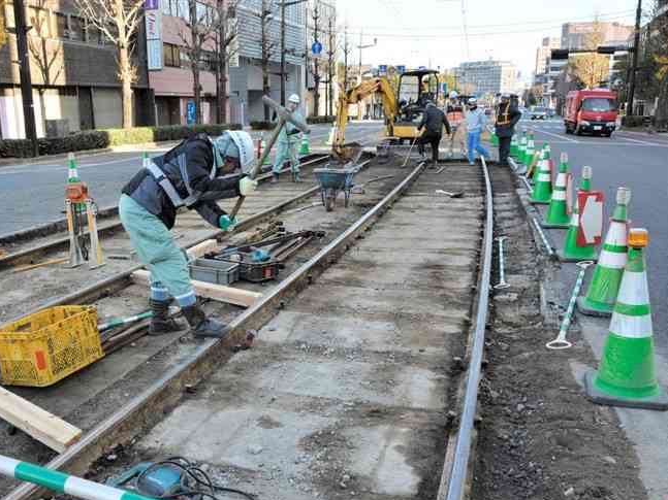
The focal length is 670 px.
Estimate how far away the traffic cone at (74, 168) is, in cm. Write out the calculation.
Edge pixels: (69, 153), (74, 182)
Real size: about 37.6 cm
Apparent size = sqrt((74 - 69)^2 + (182 - 153)^2) = 29 px
Distance from the camera = focal length * real size / apparent size = 670 * 37.6 / 29 = 868.7 cm
